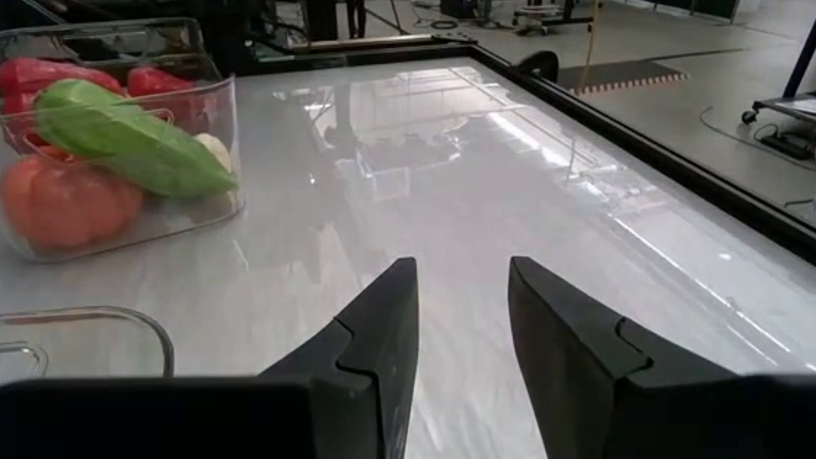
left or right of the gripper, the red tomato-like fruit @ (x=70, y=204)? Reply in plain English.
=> My answer: left.
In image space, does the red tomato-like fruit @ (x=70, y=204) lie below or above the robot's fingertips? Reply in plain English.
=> The red tomato-like fruit @ (x=70, y=204) appears above the robot's fingertips in the frame.
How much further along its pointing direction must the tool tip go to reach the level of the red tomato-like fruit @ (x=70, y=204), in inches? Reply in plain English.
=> About 7.7 inches along the axis.
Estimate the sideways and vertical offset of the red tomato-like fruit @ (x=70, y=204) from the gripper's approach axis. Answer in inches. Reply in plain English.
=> Move the gripper 9.6 inches to the left and 2.3 inches down.
